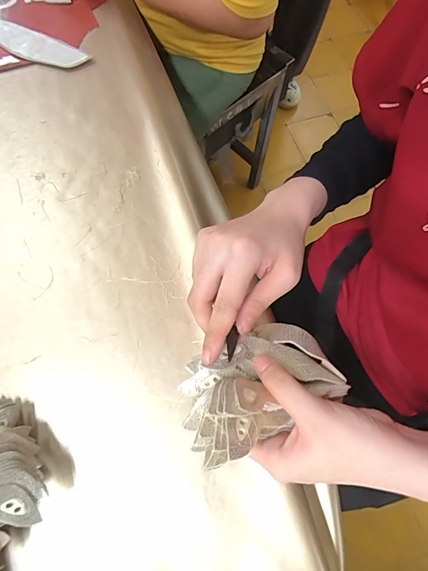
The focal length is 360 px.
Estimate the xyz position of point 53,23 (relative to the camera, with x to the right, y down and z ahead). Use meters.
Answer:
(-0.241, -0.393, 0.516)

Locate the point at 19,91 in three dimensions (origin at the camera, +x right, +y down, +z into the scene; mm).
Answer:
(-266, -266, 477)

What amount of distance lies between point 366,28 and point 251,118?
1.126 m

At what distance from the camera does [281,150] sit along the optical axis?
1.347 meters

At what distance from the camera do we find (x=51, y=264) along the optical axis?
402 mm

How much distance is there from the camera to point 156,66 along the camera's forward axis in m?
0.526

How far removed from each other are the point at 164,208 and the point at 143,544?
33.3 centimetres

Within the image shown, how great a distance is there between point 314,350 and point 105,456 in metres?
0.226

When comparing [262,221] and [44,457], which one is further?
[44,457]

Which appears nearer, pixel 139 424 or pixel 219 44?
pixel 139 424

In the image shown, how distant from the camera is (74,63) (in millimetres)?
486

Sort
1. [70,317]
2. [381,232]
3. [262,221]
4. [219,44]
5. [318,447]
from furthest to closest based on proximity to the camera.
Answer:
[219,44], [70,317], [381,232], [262,221], [318,447]

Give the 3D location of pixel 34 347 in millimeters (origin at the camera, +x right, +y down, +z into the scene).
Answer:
(-183, 62, 374)

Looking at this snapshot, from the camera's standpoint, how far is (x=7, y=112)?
464 millimetres

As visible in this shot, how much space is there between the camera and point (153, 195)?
1.420 feet

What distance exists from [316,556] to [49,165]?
1.631ft

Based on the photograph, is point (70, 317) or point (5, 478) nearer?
point (5, 478)

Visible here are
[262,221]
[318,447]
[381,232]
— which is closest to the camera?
[318,447]

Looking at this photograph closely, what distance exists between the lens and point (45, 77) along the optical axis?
0.483m

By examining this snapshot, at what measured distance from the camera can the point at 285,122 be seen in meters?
1.364

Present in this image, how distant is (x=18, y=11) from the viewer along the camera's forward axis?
0.522 meters

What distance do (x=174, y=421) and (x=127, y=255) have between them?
183 millimetres
